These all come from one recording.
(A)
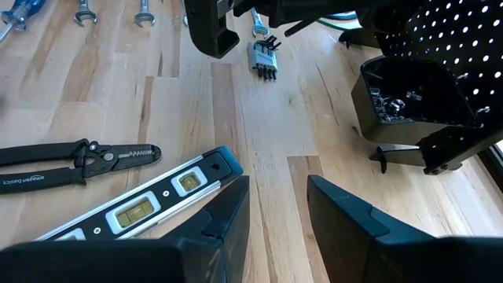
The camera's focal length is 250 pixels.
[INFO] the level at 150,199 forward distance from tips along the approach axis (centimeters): 11.3
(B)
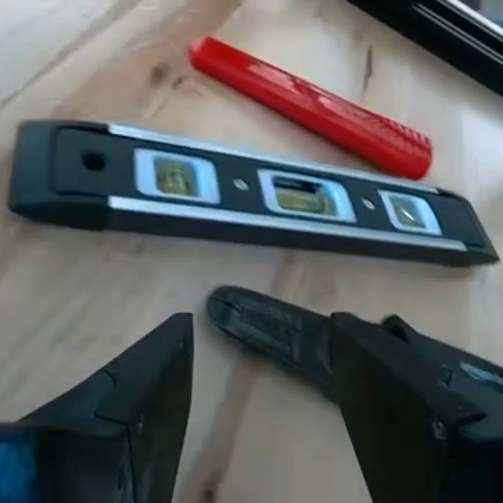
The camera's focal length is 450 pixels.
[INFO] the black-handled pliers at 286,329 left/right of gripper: right
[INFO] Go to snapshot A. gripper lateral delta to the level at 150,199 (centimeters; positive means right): -11.2
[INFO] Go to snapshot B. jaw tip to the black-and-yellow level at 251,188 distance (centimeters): 8.6
